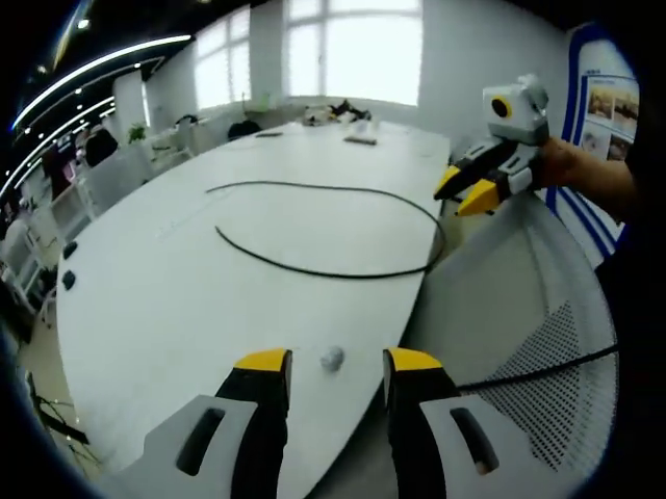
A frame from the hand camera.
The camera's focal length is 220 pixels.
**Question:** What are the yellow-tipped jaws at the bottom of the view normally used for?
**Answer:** Gripping and picking up objects

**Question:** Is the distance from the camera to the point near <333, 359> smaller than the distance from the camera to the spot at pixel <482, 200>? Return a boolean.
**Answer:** False

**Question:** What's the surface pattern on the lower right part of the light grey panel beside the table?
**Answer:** It has a grid of small perforation-like dots.

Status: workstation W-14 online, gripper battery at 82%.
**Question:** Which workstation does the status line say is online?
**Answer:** The status line says workstation W-14 is online.

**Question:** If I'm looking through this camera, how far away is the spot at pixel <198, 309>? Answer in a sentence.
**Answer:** The distance between the lens and the spot at pixel <198, 309> is 305 mm.

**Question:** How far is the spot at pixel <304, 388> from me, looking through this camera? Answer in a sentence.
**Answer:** The distance between the lens and the spot at pixel <304, 388> is 234 mm.

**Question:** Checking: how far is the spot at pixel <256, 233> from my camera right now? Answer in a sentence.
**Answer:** The estimated depth of the spot at pixel <256, 233> from the camera is 456 mm.

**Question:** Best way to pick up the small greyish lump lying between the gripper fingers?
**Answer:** Gently, with a light pinch

